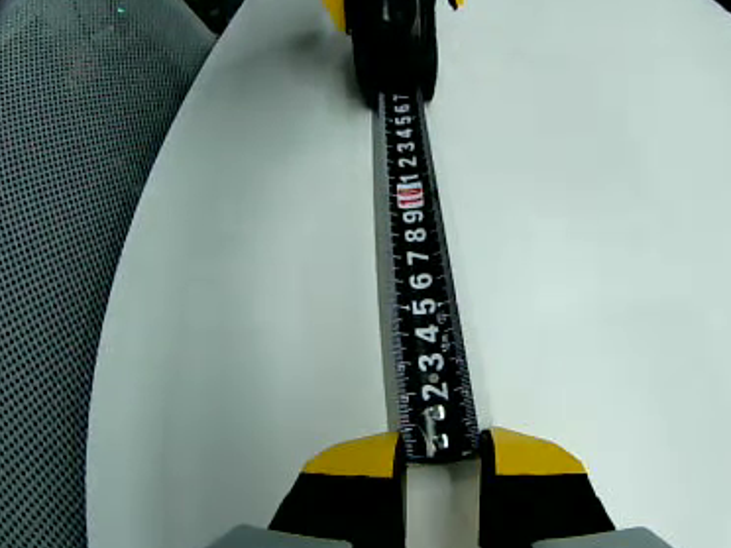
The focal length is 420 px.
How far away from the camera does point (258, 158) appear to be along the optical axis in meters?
0.218

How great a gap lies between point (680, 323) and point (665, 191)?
0.233 ft

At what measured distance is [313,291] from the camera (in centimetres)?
17.0

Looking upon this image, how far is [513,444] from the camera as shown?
0.309 feet

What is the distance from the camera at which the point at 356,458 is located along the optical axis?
0.093m

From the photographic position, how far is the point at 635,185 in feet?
0.542

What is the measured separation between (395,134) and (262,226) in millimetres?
77

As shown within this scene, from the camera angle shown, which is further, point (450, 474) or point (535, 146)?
point (535, 146)

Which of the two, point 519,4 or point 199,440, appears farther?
point 519,4

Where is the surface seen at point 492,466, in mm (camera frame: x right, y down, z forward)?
(28, 47, 89)

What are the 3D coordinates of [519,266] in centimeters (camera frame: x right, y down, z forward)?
(6.1, -0.2, 15.8)

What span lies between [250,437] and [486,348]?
3.66 inches

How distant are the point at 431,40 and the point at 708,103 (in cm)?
18.5

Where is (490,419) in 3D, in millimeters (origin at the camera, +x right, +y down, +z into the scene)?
(41, 51, 132)

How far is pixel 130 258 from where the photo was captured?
0.198 metres

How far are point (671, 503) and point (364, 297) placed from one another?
14.1cm

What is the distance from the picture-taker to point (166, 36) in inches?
11.16

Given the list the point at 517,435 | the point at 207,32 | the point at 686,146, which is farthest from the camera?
the point at 207,32

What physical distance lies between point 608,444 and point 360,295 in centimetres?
10.8

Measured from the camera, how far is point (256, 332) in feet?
0.541

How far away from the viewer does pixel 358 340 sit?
15.5 cm

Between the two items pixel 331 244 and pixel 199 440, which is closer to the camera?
pixel 199 440

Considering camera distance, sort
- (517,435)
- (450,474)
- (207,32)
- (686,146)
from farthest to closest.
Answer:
(207,32), (686,146), (450,474), (517,435)
